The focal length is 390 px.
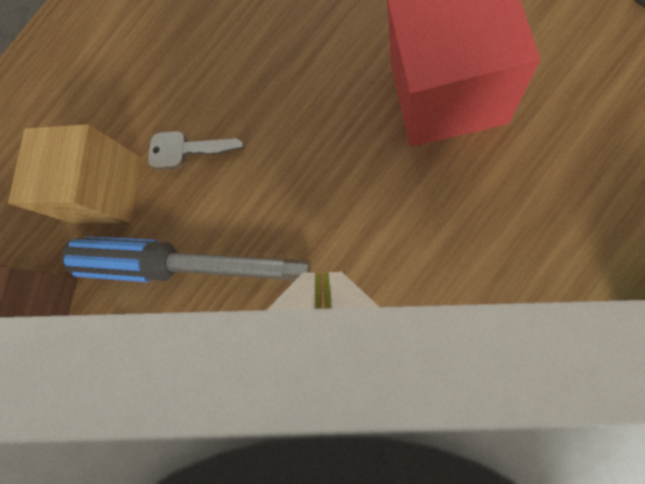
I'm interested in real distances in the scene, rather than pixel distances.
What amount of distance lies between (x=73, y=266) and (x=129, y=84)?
101 mm

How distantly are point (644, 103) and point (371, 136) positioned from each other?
4.16 inches

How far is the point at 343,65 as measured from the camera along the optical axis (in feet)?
0.60

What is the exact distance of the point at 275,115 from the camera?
186 millimetres

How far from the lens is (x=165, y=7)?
0.21m

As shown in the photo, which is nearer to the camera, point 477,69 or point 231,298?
point 477,69

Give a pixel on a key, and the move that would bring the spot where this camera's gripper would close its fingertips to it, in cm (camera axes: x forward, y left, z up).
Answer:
(180, 148), offset (4.7, 6.8, 5.8)

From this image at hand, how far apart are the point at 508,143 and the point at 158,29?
0.19 meters

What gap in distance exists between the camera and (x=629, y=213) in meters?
0.15

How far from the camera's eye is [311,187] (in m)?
0.17

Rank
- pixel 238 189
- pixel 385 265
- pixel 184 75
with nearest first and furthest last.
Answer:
pixel 385 265 → pixel 238 189 → pixel 184 75

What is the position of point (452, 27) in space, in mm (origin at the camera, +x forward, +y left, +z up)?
(131, -43, 72)

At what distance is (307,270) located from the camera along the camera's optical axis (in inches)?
6.12

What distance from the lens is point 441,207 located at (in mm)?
160

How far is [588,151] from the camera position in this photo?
153 millimetres

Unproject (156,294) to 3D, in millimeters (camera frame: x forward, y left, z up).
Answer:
(179, 76, -24)

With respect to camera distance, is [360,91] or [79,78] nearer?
[360,91]

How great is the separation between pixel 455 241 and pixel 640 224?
6.5 centimetres

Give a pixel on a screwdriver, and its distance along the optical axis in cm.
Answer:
(165, 261), 16.6 cm

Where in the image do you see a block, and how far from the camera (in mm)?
[76,175], 160 mm

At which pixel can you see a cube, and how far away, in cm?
[459, 64], 12.8 cm
